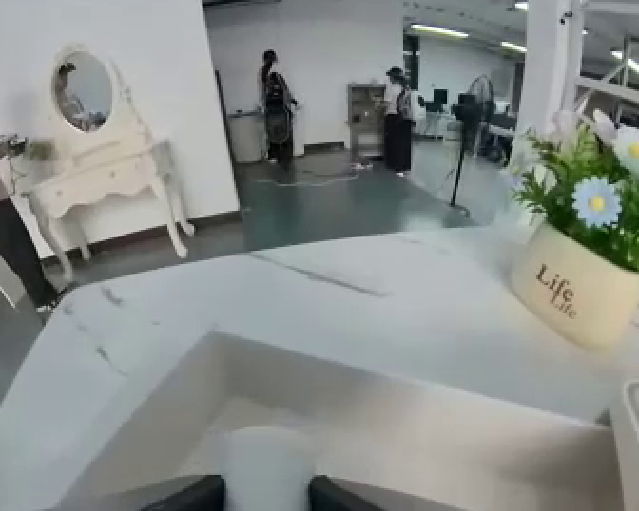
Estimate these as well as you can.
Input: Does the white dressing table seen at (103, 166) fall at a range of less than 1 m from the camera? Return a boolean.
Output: false
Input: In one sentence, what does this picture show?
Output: It shows a view over a white marble-patterned counter with a basin and a flower pot, looking out to a large room with a dressing table, a fan and a few people.
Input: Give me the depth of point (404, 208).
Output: 2.65 m
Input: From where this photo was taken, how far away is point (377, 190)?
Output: 3.05 m
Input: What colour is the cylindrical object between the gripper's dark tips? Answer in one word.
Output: White
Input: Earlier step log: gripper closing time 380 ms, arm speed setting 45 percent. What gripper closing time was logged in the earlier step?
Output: 380 ms
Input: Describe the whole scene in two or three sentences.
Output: A white marble-patterned counter with a recessed basin fills the foreground, with a cream pot of flowers on its right side and a white cylindrical object low in the basin area. Behind it on the left is an ornate white dressing table with an oval mirror. Farther back, people stand in a large room with a grey-green floor, a black standing fan and office equipment.
